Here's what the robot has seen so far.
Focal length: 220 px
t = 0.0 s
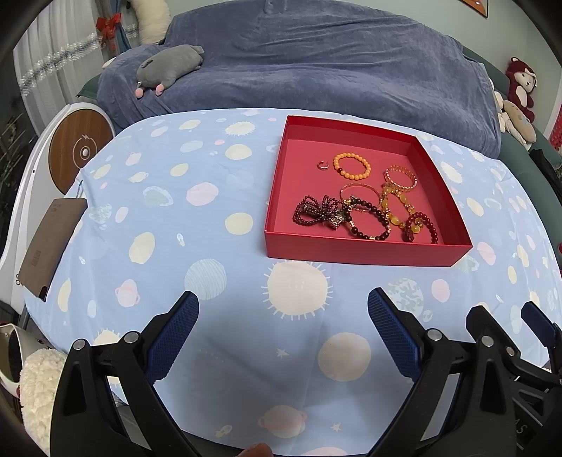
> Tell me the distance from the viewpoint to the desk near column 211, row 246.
Approximately 238 millimeters
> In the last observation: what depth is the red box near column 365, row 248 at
Approximately 197 millimeters
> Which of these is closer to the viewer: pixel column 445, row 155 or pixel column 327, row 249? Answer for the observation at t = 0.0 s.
Pixel column 327, row 249
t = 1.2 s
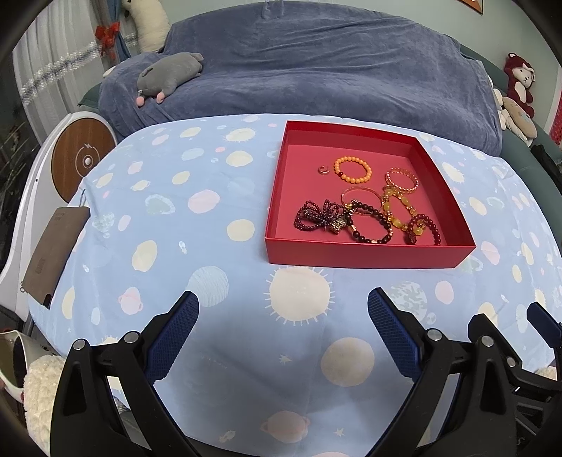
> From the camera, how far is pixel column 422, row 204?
Approximately 277 millimeters
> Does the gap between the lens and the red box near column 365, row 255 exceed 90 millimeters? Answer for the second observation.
Yep
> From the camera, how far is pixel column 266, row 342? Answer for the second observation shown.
Approximately 179 millimeters
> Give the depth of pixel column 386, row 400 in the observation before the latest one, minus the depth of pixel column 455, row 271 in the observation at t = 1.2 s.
-71 millimeters
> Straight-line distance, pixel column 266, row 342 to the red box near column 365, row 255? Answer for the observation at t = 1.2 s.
Approximately 126 millimeters
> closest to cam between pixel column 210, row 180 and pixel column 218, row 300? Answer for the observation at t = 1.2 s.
Pixel column 218, row 300
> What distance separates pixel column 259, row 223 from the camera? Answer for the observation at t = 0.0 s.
Approximately 259 millimeters
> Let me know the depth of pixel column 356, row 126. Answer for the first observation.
Approximately 327 millimeters
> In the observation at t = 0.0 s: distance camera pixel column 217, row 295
Approximately 204 millimeters
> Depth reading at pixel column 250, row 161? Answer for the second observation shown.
Approximately 347 millimeters
